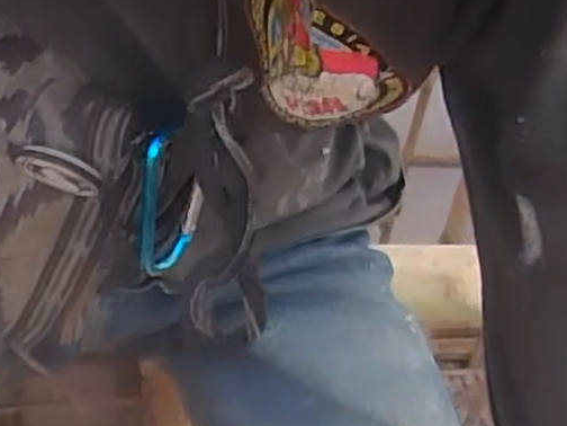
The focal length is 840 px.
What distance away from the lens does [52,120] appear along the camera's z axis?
1.144ft

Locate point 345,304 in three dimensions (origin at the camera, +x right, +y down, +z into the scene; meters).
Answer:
(0.035, 0.052, 0.486)

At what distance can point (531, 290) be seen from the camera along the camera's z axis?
0.680ft

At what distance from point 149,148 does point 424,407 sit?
9.22 inches

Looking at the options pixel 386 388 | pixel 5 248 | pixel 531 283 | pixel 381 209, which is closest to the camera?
pixel 531 283

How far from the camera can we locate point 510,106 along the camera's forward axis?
0.207 metres

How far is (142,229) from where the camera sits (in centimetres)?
35.7

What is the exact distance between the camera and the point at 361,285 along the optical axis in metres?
0.502

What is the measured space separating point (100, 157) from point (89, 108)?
0.022 metres

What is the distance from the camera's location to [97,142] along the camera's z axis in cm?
34.6

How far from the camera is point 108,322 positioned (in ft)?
1.665

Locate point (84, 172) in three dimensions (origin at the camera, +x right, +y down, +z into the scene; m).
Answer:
(-0.084, -0.017, 0.355)

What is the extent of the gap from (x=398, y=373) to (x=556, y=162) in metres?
0.301

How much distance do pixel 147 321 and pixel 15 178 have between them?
152 mm

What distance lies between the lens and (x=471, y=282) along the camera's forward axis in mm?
678

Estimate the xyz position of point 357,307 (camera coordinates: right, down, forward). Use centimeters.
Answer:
(4.2, 5.3, 48.8)

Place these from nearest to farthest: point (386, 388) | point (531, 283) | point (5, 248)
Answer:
1. point (531, 283)
2. point (5, 248)
3. point (386, 388)

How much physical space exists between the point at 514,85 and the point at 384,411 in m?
0.294

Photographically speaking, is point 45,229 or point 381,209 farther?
point 381,209

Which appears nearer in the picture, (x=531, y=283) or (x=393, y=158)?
(x=531, y=283)

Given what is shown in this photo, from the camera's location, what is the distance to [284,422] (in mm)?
469

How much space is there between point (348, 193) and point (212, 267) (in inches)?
4.44

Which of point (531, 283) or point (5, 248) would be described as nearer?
point (531, 283)
